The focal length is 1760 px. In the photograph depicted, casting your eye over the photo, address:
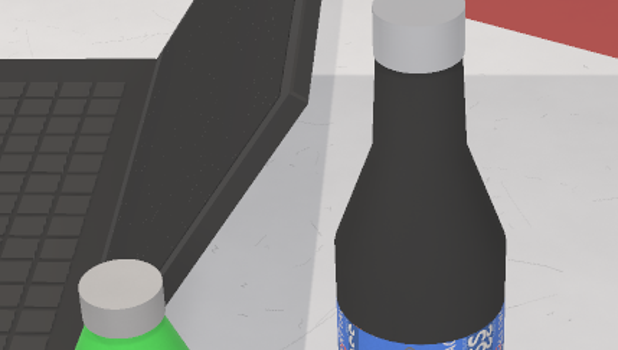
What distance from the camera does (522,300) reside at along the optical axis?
81.9 cm

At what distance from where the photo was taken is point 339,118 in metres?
0.96

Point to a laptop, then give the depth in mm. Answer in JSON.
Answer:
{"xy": [46, 183], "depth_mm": 894}

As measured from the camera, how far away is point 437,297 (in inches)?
23.65

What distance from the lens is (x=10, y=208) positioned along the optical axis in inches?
34.51

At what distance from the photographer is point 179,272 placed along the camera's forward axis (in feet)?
2.24

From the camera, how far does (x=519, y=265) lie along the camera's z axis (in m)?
0.84

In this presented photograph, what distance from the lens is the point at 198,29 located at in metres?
0.91
